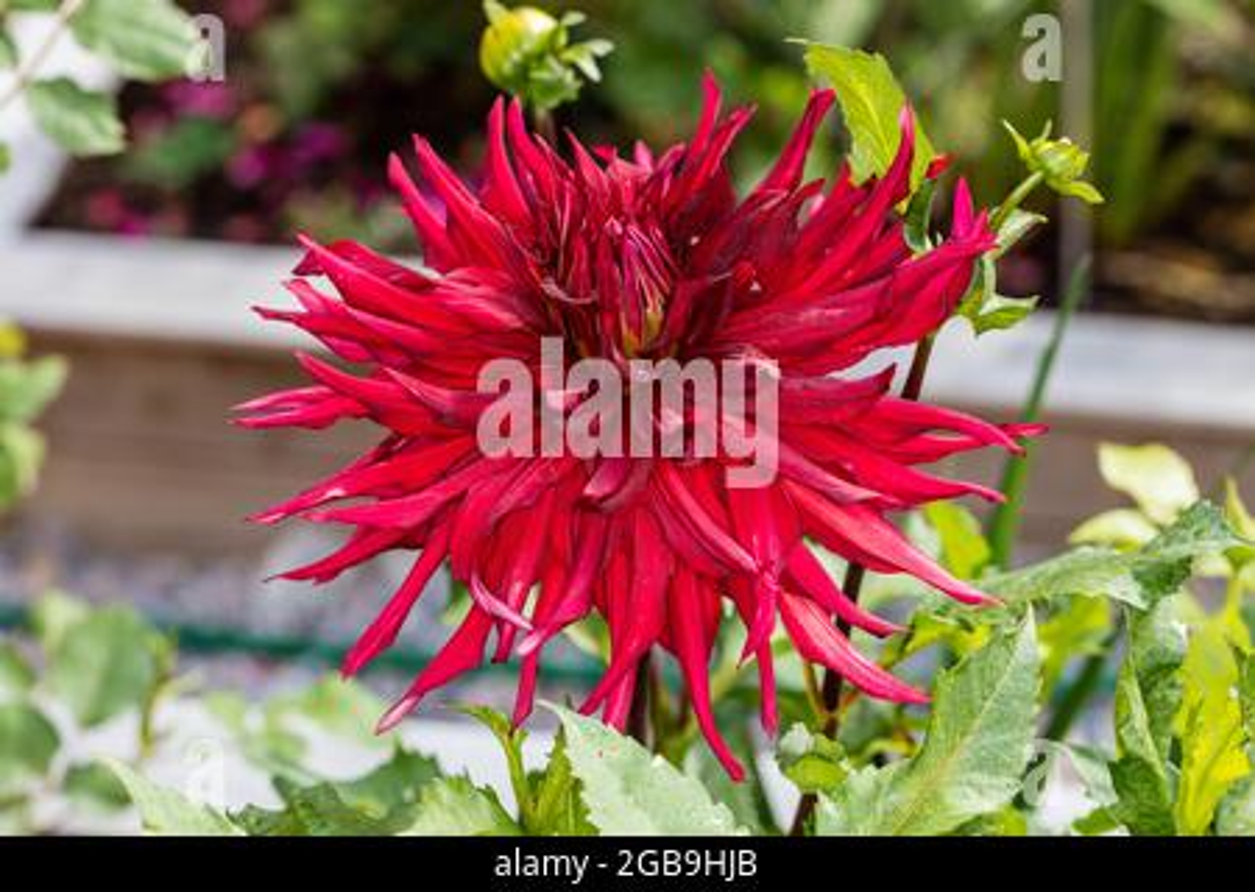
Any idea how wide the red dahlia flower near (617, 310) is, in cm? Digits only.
16.8

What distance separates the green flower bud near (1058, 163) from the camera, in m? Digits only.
0.764

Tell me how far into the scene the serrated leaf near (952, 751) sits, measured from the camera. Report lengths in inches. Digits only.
28.7

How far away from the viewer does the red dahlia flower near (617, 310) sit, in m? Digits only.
0.740

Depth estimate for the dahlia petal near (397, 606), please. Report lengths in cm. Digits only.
74.7

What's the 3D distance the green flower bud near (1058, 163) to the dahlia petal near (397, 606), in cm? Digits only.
17.7

